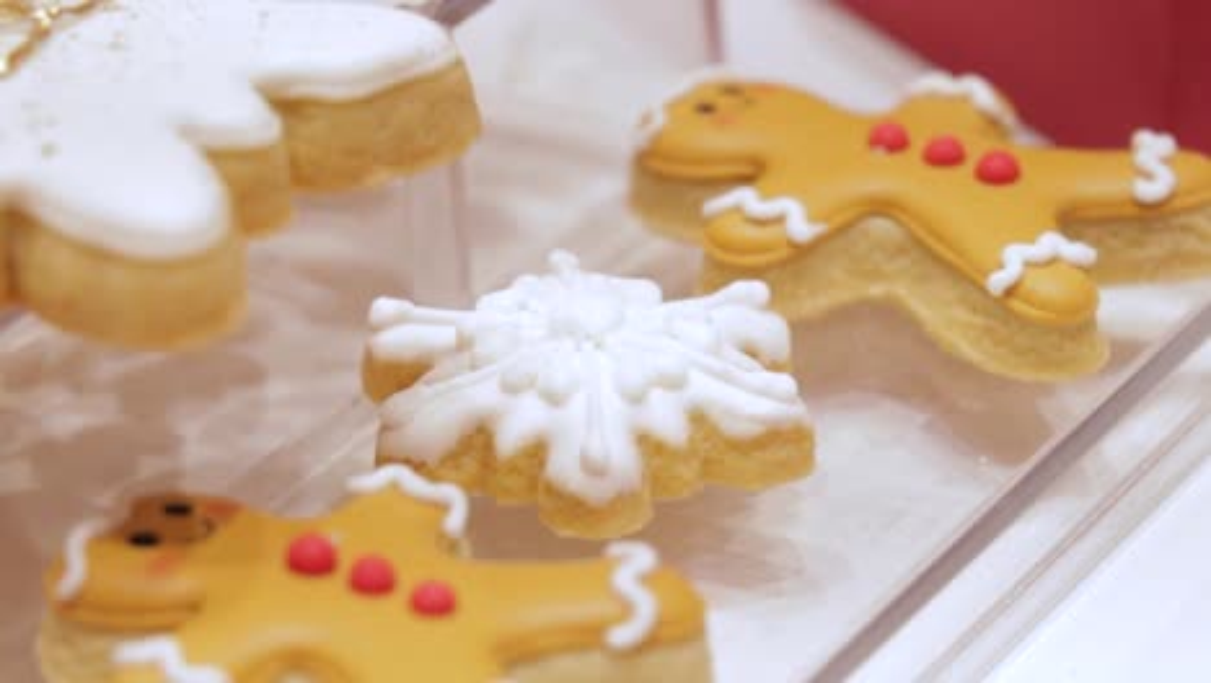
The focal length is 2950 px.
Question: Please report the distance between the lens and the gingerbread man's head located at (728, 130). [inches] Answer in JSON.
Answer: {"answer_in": 17.8}

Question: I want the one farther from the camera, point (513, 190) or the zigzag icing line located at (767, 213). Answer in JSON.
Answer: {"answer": "point (513, 190)"}

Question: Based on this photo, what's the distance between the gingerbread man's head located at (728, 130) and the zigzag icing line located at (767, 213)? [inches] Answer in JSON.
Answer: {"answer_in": 1.0}

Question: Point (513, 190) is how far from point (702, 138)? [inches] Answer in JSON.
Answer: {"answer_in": 2.5}

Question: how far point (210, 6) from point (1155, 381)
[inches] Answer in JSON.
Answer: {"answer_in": 5.8}

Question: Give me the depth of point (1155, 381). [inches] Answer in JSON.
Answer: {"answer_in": 16.8}

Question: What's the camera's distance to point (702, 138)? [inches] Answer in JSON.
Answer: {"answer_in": 17.7}

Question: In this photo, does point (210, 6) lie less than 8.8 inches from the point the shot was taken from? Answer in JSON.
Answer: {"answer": false}

